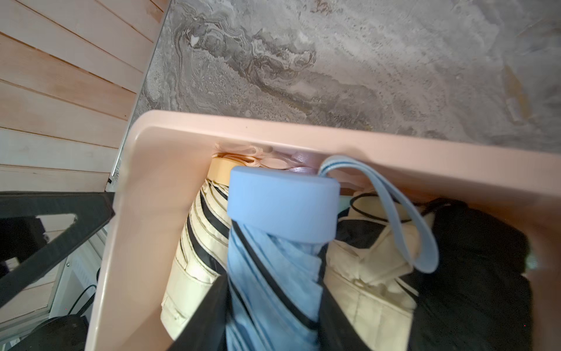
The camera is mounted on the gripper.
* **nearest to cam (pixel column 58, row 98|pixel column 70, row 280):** Pixel column 58, row 98
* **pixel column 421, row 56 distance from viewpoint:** 197mm
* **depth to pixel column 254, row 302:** 71mm
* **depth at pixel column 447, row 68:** 187mm
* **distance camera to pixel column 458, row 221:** 112mm
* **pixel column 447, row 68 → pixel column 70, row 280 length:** 754mm
